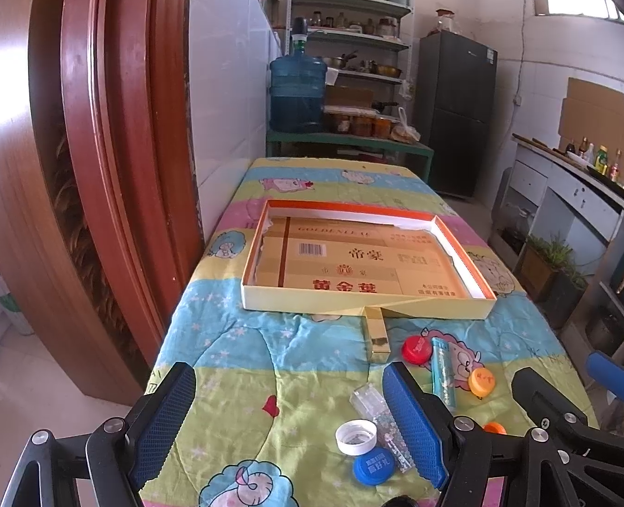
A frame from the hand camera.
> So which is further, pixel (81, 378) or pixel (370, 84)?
pixel (370, 84)
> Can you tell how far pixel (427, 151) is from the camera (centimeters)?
127.3 centimeters
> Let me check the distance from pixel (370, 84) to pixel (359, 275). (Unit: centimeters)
246.0 centimeters
